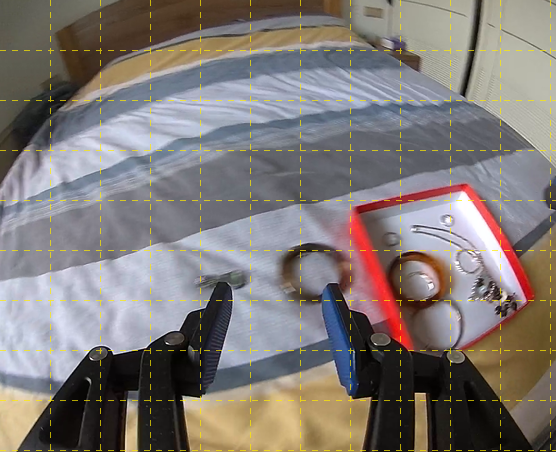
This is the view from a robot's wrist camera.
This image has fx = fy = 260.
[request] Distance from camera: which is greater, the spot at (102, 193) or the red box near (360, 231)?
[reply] The spot at (102, 193), it's more distant.
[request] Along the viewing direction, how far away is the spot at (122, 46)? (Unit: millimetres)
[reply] About 1099 mm from the camera.
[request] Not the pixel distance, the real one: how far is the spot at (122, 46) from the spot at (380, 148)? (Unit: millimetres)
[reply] The distance is about 1627 mm.
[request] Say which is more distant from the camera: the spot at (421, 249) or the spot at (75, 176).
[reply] I'd go with the spot at (75, 176).
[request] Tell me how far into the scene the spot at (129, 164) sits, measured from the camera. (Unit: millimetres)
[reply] 479 mm or so.
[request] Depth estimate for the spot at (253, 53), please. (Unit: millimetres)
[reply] The depth is 966 mm.
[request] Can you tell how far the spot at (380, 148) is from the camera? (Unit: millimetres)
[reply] I'd say 443 mm.
